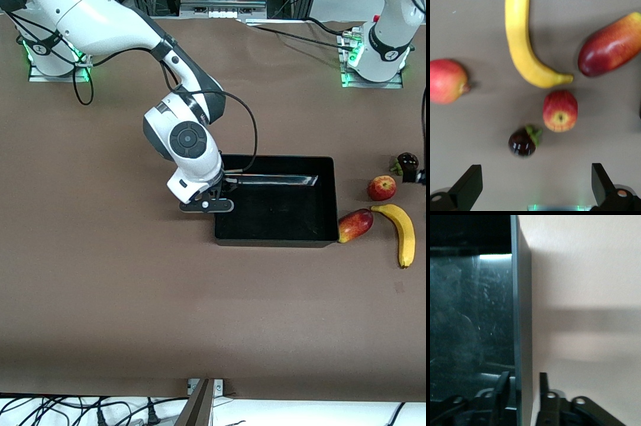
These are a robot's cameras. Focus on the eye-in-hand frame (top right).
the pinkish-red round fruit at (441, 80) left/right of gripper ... Left
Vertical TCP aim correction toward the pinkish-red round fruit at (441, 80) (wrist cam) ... Up
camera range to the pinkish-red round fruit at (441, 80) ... 30 cm
